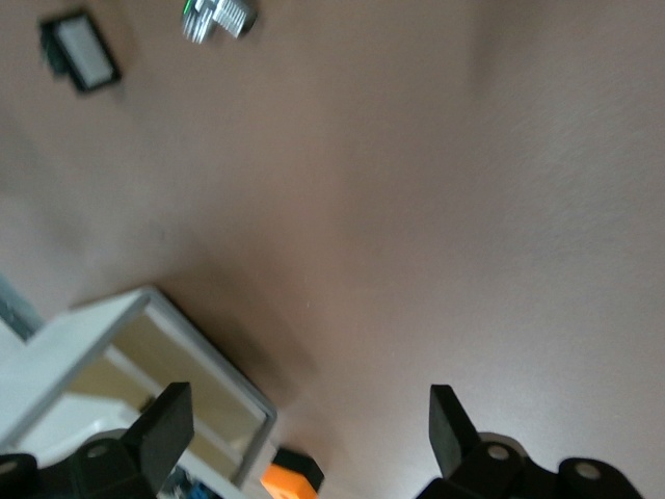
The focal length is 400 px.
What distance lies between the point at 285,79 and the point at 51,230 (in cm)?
45.9

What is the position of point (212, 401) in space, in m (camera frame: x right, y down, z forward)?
(-0.195, 0.234, 0.635)

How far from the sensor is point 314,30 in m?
0.23

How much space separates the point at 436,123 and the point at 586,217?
0.10 meters

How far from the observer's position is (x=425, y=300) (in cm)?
33.0

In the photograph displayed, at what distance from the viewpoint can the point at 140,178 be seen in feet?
1.26

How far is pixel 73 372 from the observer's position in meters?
0.42

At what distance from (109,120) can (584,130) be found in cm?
36.0

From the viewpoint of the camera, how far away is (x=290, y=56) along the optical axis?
0.800 feet

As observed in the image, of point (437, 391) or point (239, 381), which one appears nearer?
point (437, 391)

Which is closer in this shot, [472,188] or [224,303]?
[472,188]

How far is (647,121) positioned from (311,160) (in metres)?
0.19

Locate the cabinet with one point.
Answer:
(157, 348)

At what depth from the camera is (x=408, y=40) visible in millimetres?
211

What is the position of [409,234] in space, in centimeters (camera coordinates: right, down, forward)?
(5.4, -1.4, 29.3)

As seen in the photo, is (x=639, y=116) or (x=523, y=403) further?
(x=523, y=403)

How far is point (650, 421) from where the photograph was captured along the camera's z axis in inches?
12.29

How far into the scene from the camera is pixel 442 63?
0.21m
